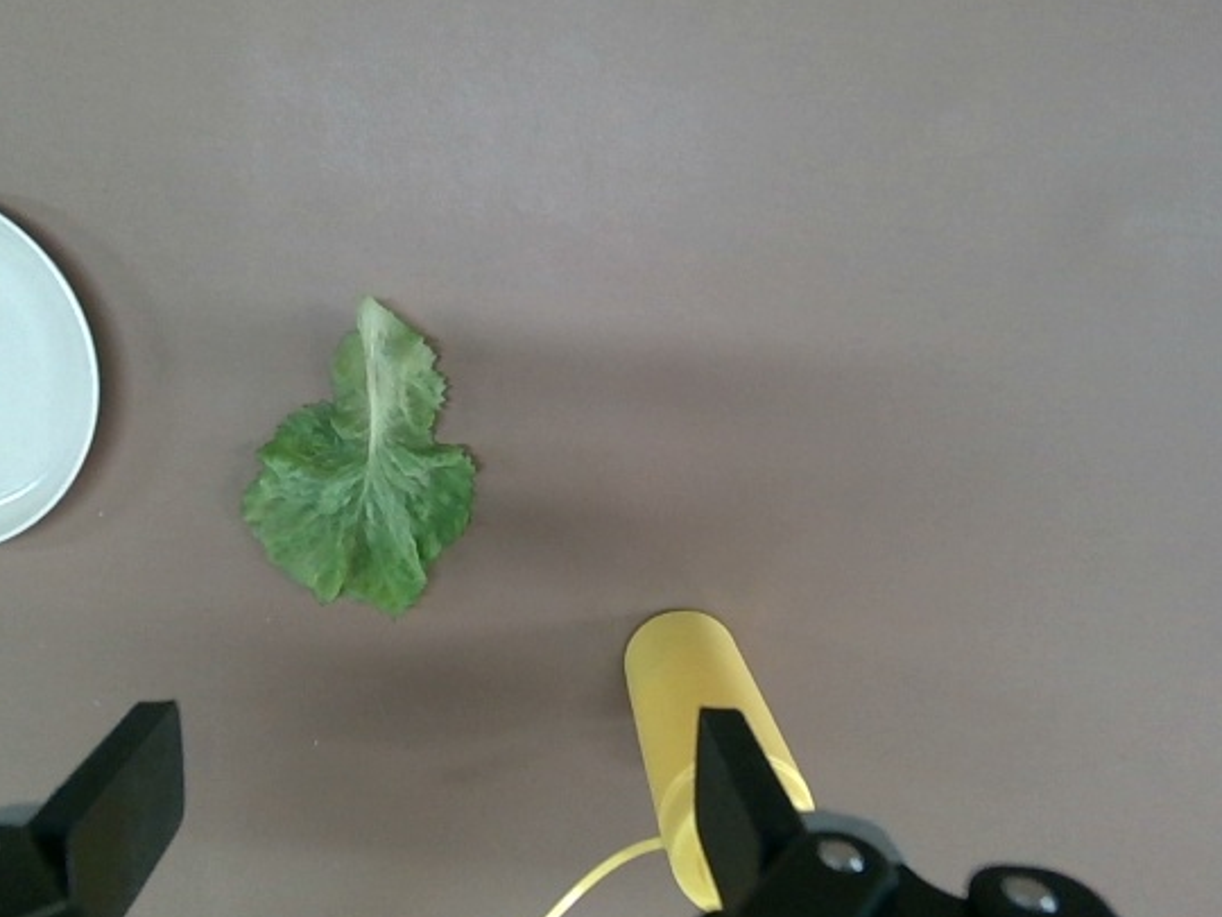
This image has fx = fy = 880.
- For my lab report, what is the width of the lettuce?
1: 0.06 metres
2: 0.11 metres
- 2
- Give me the range from the camera to the lettuce.
1: 0.47 metres
2: 0.74 metres
- 1
